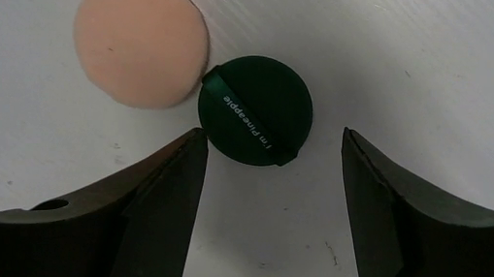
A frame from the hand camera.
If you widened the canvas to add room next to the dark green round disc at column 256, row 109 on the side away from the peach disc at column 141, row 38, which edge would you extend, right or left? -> right
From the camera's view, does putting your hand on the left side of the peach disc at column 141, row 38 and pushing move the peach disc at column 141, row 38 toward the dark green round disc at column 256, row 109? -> yes
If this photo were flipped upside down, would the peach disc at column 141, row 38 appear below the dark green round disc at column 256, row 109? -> yes
